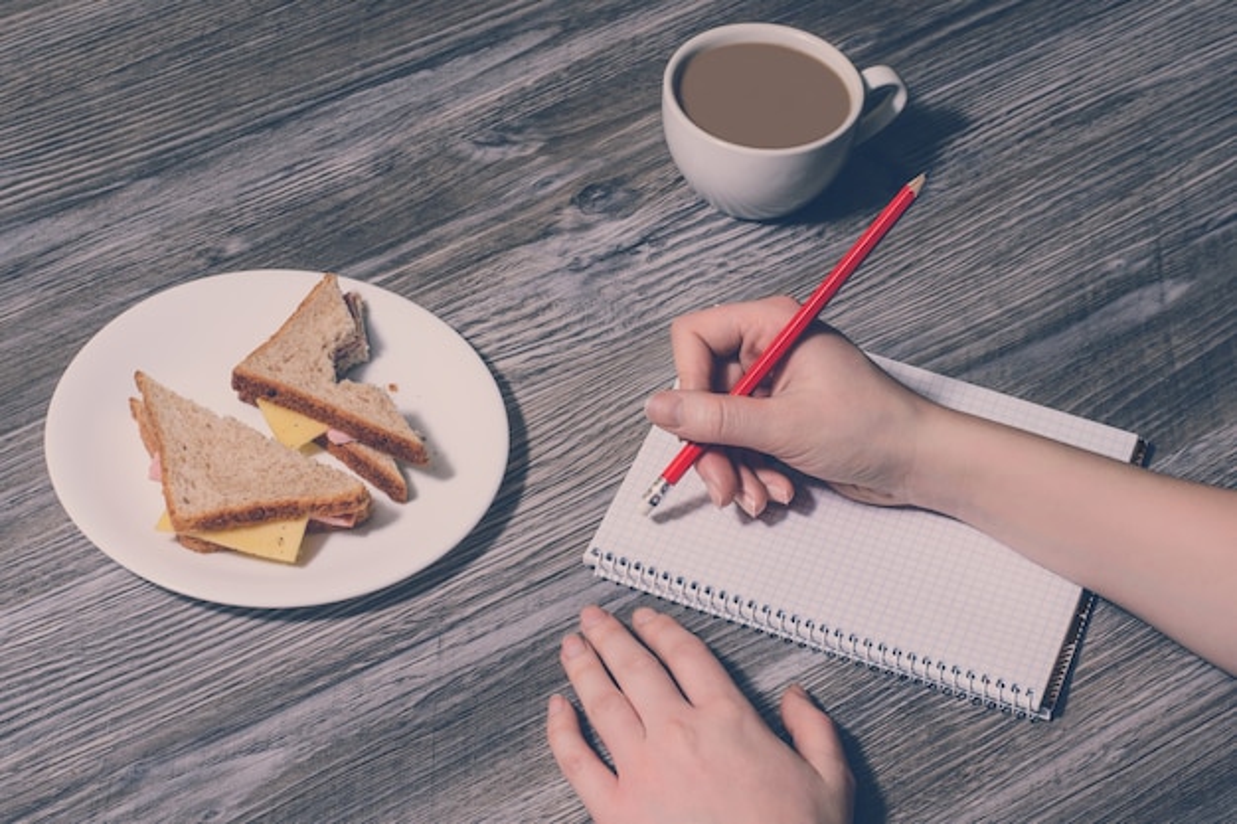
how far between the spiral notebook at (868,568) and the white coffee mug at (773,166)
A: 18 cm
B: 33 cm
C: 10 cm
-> A
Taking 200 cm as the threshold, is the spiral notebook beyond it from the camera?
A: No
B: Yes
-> A
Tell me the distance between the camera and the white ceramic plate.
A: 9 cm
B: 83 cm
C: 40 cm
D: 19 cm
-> B
